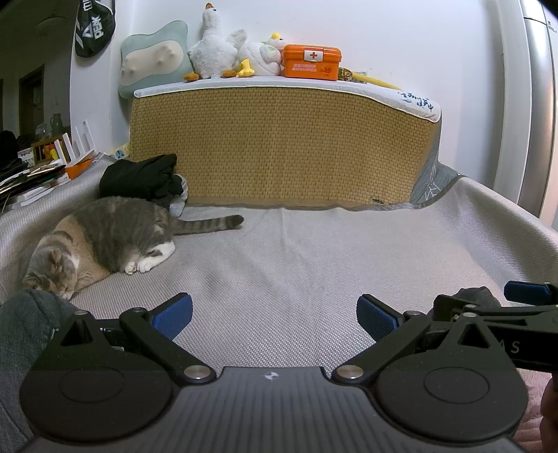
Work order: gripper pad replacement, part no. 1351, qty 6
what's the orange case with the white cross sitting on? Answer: top of the headboard
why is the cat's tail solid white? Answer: It isn't solid white, the tail is grey with dark stripes.
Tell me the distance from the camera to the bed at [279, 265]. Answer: ~56.4 cm
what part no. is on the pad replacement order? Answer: part no. 1351
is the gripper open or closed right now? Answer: open
